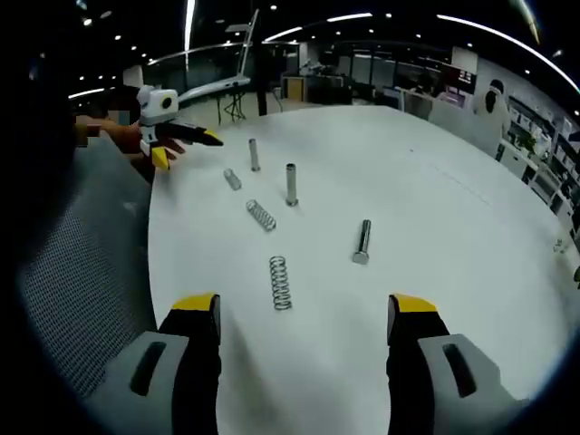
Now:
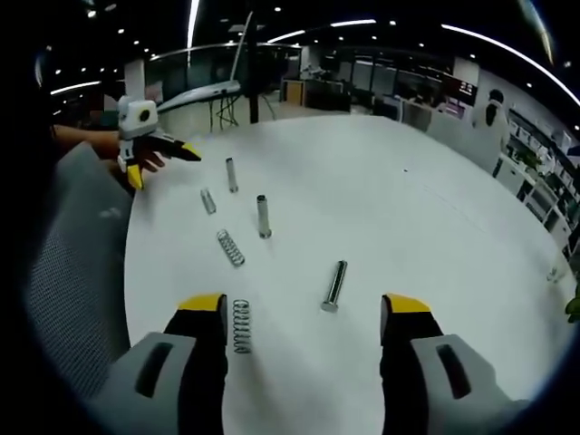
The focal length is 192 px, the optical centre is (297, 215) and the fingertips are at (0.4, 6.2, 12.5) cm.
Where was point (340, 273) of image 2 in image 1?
[365, 230]
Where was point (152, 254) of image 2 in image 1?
[179, 229]
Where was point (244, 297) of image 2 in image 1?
[280, 254]
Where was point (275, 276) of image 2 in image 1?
[306, 236]
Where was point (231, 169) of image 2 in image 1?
[254, 149]
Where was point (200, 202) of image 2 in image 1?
[224, 181]
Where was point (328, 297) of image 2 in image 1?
[358, 249]
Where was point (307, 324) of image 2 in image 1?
[339, 277]
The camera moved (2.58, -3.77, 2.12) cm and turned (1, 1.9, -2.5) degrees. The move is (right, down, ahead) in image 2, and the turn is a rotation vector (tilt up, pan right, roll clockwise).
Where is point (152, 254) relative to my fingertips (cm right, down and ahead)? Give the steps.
Match in image 1: (179, 229)
Lens distortion: too large to triangulate
Depth ≈ 20.7 cm
Right of the camera ≈ -20.0 cm
Down from the camera ≈ 5.4 cm
From the fingertips = (right, down, depth) − fingertips = (-20.0, 5.4, 20.7) − (0.4, 6.2, 12.5) = (-20.4, -0.8, 8.2) cm
Between the fingers? no
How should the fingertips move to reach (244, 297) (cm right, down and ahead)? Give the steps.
Match in image 1: (280, 254)
Lens distortion: too large to triangulate
Depth ≈ 17.8 cm
Right of the camera ≈ -5.4 cm
Down from the camera ≈ 8.4 cm
From the fingertips = (right, down, depth) − fingertips = (-5.4, 8.4, 17.8) − (0.4, 6.2, 12.5) = (-5.8, 2.2, 5.3) cm
Between the fingers? no
